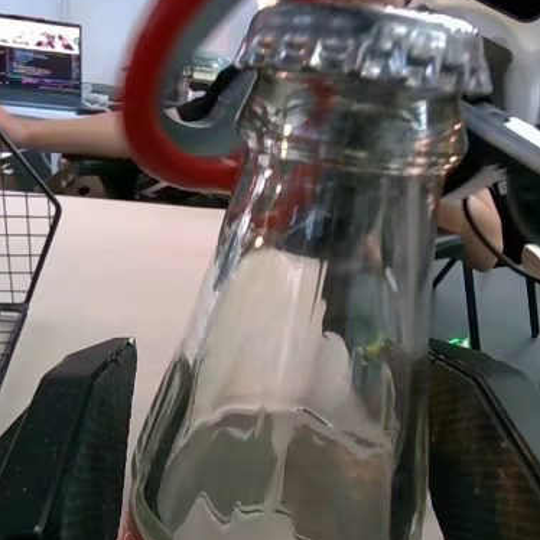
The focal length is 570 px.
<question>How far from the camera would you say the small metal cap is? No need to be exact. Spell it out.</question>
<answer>Seven centimetres</answer>
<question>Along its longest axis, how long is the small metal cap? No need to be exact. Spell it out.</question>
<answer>Three centimetres</answer>
